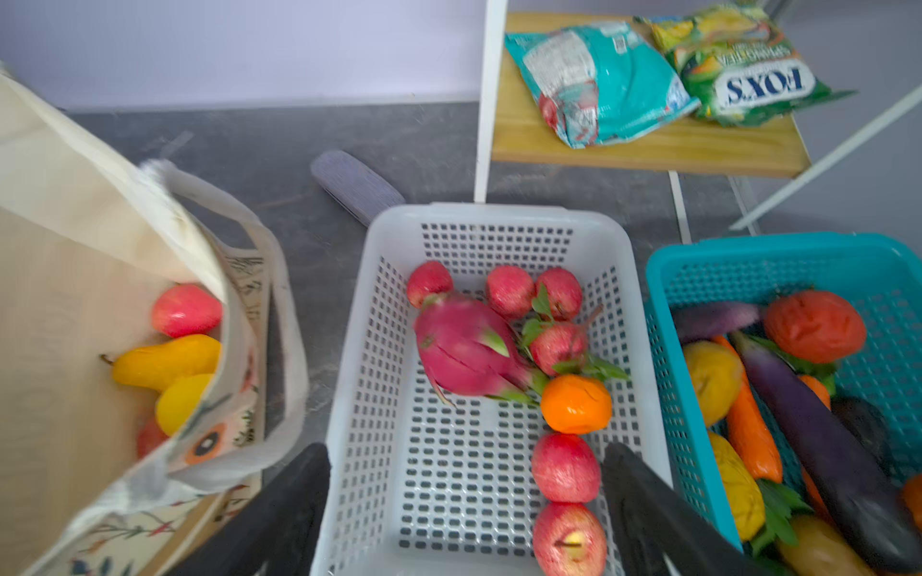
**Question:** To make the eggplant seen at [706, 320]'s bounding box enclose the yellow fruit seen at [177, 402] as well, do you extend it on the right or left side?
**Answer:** left

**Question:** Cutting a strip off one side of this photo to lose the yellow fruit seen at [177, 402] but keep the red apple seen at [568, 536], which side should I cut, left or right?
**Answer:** left

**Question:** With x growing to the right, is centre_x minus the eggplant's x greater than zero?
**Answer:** no

